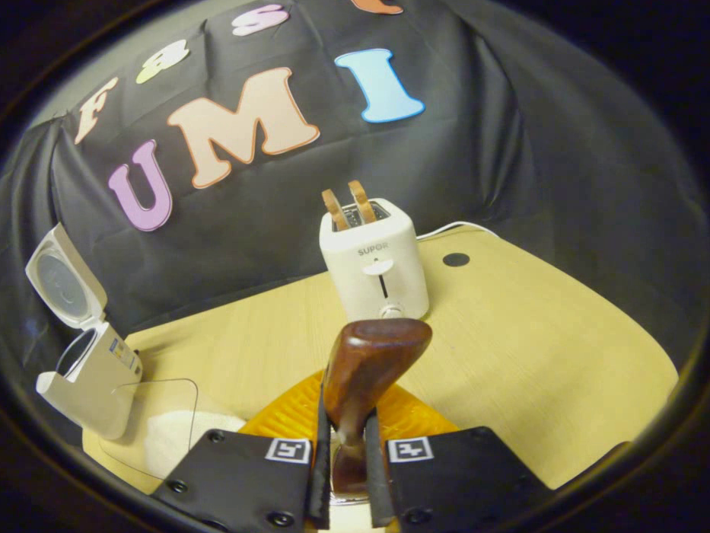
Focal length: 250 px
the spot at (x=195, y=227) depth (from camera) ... 24 in.
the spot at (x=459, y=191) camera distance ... 24 in.
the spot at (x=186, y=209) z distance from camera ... 23 in.
